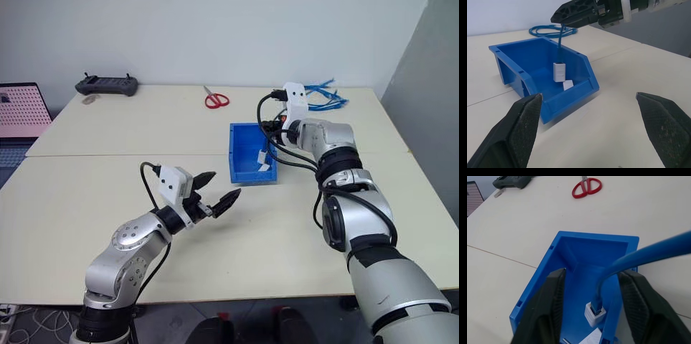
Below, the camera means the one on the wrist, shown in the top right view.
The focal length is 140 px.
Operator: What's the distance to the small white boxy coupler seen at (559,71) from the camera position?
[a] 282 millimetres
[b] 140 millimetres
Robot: a
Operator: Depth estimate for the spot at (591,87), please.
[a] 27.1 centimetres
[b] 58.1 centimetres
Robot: a
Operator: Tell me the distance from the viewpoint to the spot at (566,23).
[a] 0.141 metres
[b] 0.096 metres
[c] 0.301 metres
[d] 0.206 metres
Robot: d
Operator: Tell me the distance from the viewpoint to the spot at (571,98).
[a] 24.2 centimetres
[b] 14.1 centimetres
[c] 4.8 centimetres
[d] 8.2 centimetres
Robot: a
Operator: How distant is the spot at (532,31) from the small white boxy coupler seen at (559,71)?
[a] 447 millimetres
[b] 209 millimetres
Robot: a
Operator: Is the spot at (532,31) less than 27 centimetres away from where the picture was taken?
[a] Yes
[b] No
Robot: b
